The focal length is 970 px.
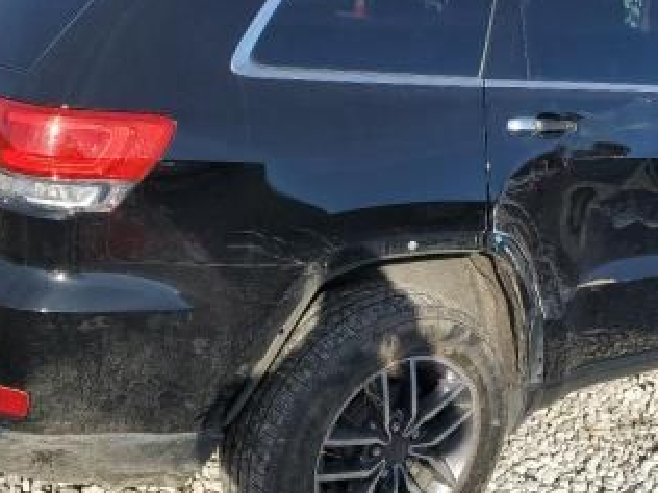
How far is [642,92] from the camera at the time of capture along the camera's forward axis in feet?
9.50

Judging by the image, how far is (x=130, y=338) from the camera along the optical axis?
2.23 m

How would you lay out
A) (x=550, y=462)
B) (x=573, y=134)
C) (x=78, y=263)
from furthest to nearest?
(x=550, y=462) → (x=573, y=134) → (x=78, y=263)

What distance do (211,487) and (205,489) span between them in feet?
0.07

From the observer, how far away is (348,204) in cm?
236

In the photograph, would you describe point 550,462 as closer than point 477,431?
No

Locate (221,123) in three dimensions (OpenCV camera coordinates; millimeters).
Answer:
(-238, -277, 2225)

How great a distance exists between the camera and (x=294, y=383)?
2.44 m

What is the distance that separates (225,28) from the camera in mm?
2279

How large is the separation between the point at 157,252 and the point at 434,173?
72 centimetres

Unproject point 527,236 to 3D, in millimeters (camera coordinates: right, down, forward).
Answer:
(553, -29, 2666)

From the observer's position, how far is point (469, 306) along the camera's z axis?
2707 millimetres

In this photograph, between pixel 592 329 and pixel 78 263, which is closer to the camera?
pixel 78 263

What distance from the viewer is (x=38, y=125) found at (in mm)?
2136

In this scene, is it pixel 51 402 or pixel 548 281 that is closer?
pixel 51 402

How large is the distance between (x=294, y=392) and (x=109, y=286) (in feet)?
1.76

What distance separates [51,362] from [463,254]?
108 cm

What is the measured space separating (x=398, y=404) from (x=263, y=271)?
62 centimetres

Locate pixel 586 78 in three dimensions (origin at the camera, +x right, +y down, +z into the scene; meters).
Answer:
(0.76, -0.50, 2.79)

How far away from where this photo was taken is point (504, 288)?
2.71 m

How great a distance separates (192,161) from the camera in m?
2.20

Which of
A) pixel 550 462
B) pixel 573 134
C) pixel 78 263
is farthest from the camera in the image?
pixel 550 462

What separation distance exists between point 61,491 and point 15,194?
123 cm
